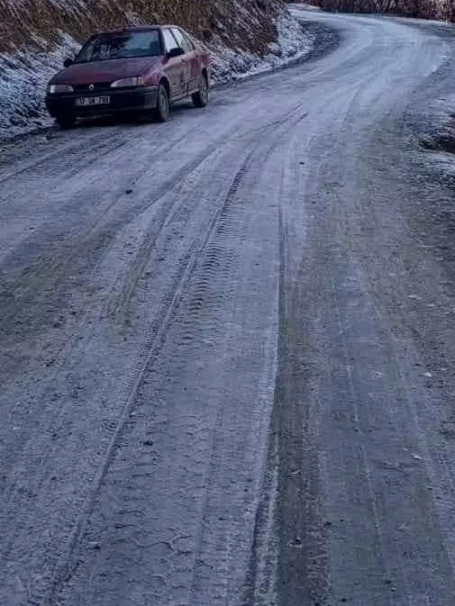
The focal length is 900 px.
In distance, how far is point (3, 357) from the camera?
181 inches

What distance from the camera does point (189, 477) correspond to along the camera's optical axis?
11.6 ft

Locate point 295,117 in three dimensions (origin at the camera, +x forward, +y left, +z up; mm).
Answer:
(13053, -991, 2744)

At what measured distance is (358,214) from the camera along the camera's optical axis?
7398 mm

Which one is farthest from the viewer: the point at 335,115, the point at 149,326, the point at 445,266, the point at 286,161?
the point at 335,115

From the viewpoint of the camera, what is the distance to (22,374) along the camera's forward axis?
14.5ft

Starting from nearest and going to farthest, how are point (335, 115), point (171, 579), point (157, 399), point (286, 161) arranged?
point (171, 579) < point (157, 399) < point (286, 161) < point (335, 115)

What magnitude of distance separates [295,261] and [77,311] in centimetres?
165

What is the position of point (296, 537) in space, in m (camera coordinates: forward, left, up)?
(3.21, -0.24, -0.80)

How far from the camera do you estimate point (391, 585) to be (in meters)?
2.97

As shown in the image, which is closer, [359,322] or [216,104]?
[359,322]

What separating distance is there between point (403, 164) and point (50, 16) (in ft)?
34.7

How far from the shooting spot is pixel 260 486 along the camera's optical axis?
3.50m

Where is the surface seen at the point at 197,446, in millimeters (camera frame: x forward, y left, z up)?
(3779, 126, -584)

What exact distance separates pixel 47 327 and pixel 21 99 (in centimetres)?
1010

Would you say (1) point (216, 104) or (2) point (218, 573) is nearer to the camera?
(2) point (218, 573)

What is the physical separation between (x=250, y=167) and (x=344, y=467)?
596 centimetres

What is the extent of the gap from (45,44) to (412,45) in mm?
17588

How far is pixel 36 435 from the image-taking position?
12.6 feet

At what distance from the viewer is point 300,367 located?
4.52 meters

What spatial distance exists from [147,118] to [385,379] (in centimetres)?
955

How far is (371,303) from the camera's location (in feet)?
17.8

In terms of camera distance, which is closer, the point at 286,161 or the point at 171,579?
the point at 171,579
